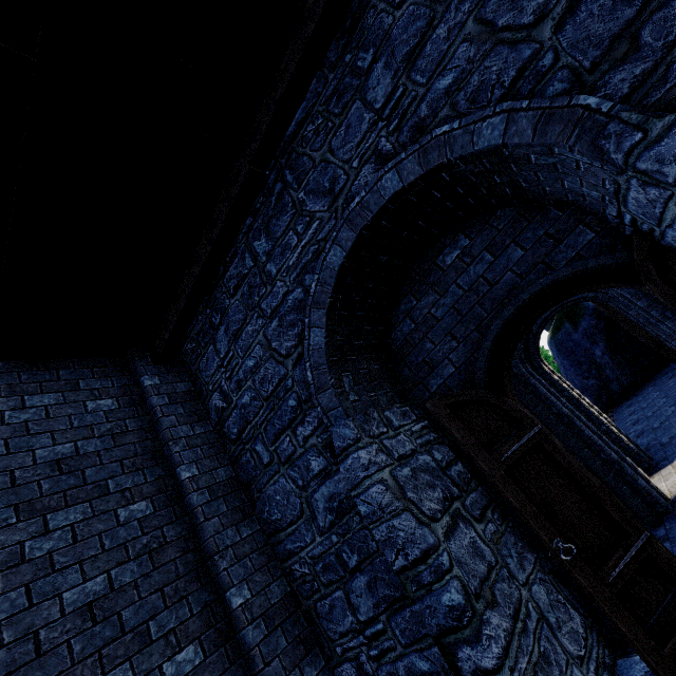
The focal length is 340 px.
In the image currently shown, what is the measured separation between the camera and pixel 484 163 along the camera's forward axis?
2.76 metres

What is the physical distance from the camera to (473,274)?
393 centimetres

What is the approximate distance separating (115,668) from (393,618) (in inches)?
94.9

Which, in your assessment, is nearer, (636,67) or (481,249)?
(636,67)

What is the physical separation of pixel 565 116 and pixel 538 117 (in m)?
0.17

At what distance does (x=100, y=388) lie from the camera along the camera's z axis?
4602mm

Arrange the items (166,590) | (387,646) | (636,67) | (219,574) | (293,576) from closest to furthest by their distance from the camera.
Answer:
(636,67) → (387,646) → (166,590) → (219,574) → (293,576)

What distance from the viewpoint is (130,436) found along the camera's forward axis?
4.35m

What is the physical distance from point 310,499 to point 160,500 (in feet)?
5.96

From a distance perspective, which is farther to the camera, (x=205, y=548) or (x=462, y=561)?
(x=205, y=548)

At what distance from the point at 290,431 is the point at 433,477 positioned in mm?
1640

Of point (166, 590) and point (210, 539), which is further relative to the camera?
point (210, 539)

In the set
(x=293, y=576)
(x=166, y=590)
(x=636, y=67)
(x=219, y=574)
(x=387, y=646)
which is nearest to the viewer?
(x=636, y=67)

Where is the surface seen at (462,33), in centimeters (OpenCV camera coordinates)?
(101, -249, 276)

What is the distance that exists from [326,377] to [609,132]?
2.84 m

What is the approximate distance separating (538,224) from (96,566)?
5571 millimetres

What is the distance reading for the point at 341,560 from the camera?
137 inches

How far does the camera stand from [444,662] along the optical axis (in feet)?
9.21

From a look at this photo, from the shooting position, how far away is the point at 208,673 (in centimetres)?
316

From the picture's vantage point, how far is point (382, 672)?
125 inches

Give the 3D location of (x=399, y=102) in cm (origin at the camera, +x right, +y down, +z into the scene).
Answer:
(57, -216, 310)

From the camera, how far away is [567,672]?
2598 millimetres

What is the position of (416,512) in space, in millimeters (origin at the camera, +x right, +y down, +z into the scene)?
(685, 1521, 2941)
